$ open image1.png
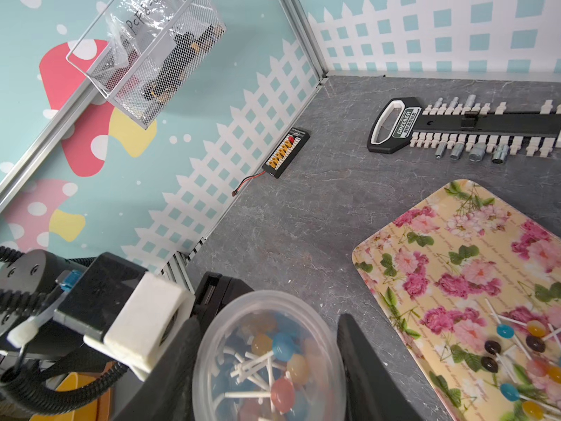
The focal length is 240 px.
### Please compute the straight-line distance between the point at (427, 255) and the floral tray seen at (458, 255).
1.6 inches

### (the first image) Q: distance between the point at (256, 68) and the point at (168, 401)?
27.1 inches

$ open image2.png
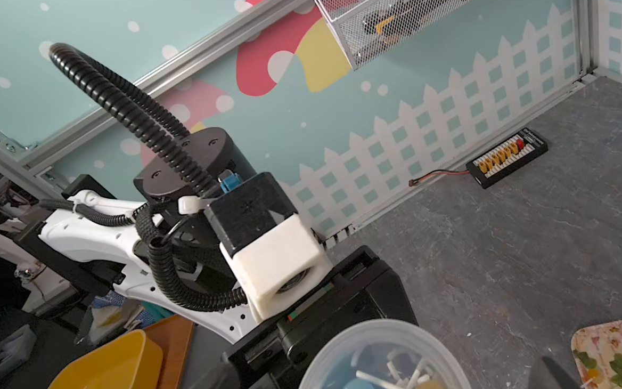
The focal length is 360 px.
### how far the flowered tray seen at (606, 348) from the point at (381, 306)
15.5 inches

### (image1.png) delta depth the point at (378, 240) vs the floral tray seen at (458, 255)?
2.4 inches

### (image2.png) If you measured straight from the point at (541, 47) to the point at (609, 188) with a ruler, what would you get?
13.8 inches

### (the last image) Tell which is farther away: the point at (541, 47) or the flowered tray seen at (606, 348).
the point at (541, 47)

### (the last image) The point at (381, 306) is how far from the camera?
7.6 inches

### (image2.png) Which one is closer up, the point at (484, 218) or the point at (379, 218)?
the point at (484, 218)

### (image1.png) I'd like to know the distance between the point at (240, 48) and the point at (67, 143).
18.0 inches

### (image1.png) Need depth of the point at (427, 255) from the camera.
15.9 inches

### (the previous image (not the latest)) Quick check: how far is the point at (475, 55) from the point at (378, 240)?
16.2 inches

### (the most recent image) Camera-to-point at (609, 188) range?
19.7 inches

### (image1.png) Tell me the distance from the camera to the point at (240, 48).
22.7 inches

